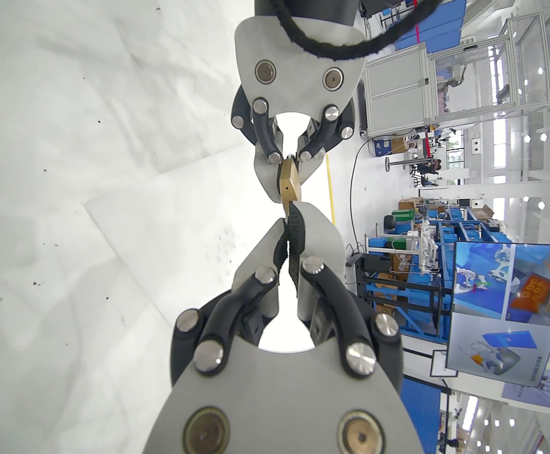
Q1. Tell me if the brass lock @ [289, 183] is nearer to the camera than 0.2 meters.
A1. yes

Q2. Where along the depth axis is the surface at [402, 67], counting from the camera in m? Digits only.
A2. 2.61

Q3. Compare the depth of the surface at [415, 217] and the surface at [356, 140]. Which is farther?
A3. surface at [415, 217]

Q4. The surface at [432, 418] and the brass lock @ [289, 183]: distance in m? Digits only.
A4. 3.87

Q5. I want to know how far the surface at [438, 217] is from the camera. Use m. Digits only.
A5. 5.00

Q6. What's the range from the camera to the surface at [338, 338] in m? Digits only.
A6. 0.06

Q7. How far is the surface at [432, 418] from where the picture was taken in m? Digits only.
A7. 2.33

